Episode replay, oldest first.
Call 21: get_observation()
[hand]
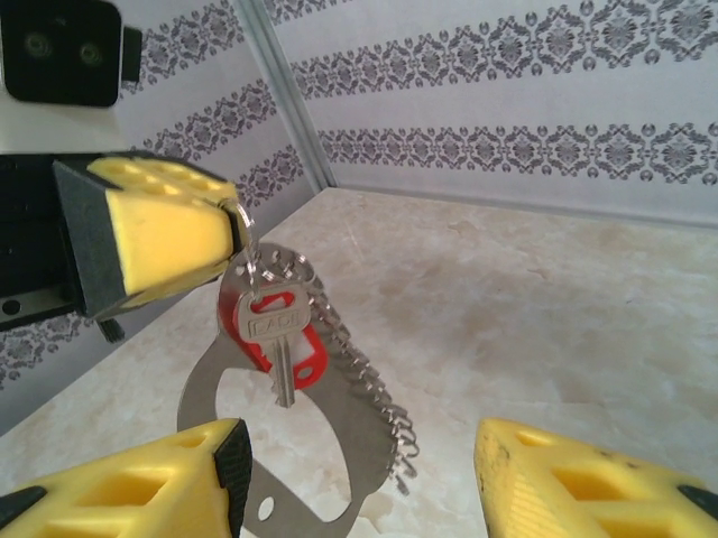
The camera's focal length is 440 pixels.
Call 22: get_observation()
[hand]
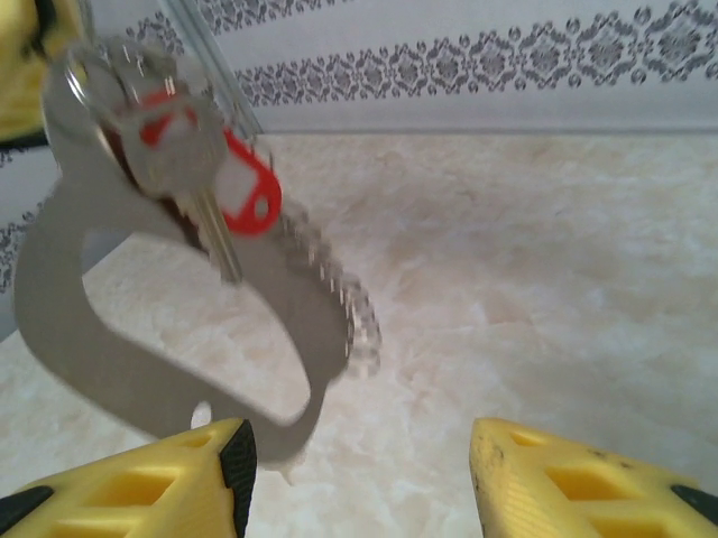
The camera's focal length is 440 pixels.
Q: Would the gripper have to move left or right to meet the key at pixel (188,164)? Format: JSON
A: {"value": "left"}
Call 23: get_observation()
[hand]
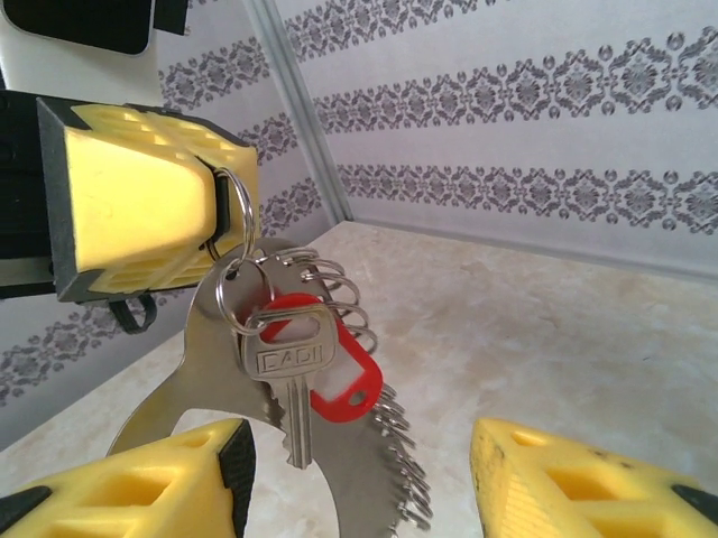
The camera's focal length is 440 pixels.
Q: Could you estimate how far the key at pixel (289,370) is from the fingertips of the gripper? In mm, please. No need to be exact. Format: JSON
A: {"value_mm": 26}
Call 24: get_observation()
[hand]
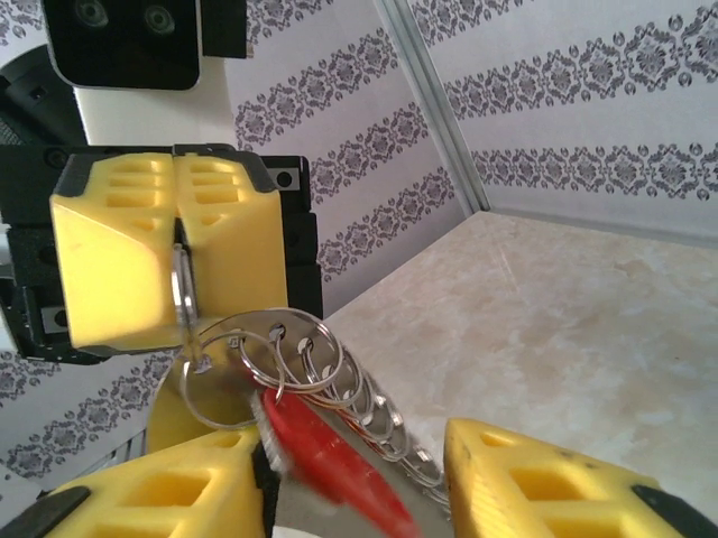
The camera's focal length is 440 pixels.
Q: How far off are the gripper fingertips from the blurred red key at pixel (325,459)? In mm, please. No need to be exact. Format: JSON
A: {"value_mm": 11}
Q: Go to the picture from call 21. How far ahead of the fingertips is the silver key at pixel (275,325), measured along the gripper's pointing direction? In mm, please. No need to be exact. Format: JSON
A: {"value_mm": 60}
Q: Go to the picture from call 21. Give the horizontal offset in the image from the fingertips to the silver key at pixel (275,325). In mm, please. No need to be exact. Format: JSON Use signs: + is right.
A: {"right_mm": -29}
